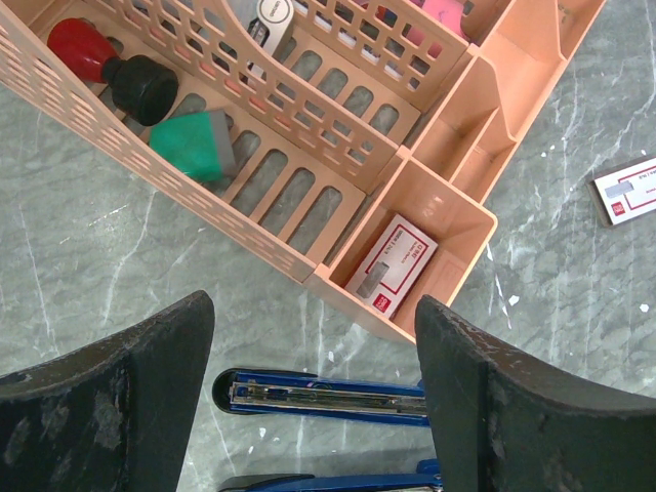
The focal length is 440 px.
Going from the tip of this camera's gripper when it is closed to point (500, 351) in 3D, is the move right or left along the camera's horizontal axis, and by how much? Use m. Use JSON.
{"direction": "right", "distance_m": 0.042}

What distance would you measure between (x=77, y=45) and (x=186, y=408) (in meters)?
0.27

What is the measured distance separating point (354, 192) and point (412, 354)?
4.87 inches

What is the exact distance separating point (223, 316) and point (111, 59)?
18.2 centimetres

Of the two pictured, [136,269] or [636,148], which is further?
[636,148]

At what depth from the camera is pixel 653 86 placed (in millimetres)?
381

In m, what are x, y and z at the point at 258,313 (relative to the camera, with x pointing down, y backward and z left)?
(0.046, -0.305, 0.048)

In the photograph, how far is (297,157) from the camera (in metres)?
0.32

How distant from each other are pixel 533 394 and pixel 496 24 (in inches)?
10.07

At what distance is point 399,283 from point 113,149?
20.4cm

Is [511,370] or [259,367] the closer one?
[511,370]

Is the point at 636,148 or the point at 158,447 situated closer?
the point at 158,447

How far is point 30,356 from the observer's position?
0.28 metres

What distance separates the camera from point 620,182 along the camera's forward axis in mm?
349

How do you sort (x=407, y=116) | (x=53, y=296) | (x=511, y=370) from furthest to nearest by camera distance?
(x=407, y=116)
(x=53, y=296)
(x=511, y=370)

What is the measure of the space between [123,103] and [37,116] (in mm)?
76

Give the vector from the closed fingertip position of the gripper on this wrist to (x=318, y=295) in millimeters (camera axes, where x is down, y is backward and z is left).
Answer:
(16, -158, 2)

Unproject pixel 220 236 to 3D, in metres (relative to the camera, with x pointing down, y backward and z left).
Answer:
(-0.007, -0.309, 0.075)

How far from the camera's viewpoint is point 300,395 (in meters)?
0.29

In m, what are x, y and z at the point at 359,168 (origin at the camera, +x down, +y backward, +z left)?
(-0.051, -0.294, -0.021)

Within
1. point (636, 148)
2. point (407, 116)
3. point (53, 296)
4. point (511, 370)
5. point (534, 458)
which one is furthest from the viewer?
point (636, 148)

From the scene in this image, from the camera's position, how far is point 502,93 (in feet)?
1.08

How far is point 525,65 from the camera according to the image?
33.4 cm

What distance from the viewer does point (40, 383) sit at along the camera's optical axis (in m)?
0.07

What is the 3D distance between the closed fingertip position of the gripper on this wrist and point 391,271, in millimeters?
164

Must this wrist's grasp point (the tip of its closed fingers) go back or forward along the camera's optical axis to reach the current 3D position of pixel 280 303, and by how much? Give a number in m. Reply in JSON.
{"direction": "forward", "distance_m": 0.159}

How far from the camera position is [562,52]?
33.4 cm
